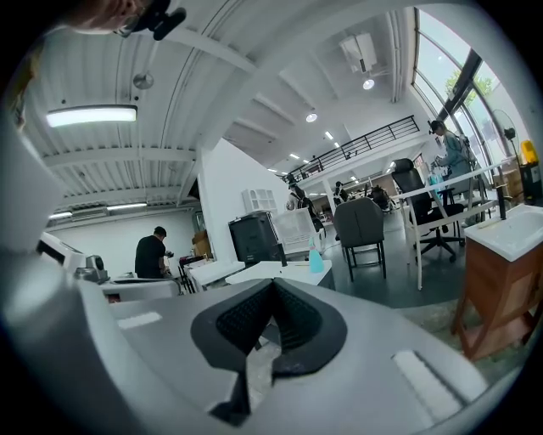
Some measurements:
Q: Looking at this photo, is the spot at pixel (x=248, y=206) or the spot at pixel (x=254, y=179) farther from where the picture was taken?
A: the spot at pixel (x=254, y=179)
Q: Roughly how far is the spot at pixel (x=162, y=214) from the spot at pixel (x=248, y=243) in the actual scene? (Unit: m)
A: approximately 3.95 m
Q: Which object lies further away from the lens, the spot at pixel (x=304, y=183) or the spot at pixel (x=178, y=154)?
A: the spot at pixel (x=304, y=183)
Q: Determine whether the spot at pixel (x=248, y=243) is positioned at a distance of less than 2.6 m from the camera. (Y/N)
A: Y
Q: Which one is more in the foreground, the spot at pixel (x=281, y=144) or the spot at pixel (x=162, y=214)?
A: the spot at pixel (x=162, y=214)
Q: What is the direct line distance between the spot at pixel (x=304, y=183) and the spot at pixel (x=178, y=154)? (Unit: m)
A: approximately 5.30 m
